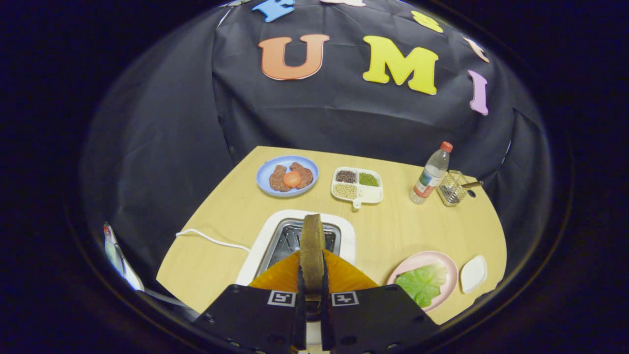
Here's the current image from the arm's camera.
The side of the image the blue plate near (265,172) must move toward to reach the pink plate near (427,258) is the right.
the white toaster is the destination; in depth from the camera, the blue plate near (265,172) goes closer
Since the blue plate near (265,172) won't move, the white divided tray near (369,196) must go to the left in the image to meet it.
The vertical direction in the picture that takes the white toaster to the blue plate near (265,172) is up.
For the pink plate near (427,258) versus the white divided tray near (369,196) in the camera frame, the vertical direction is down.
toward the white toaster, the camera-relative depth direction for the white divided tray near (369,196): closer
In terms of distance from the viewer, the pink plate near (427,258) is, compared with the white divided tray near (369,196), closer.
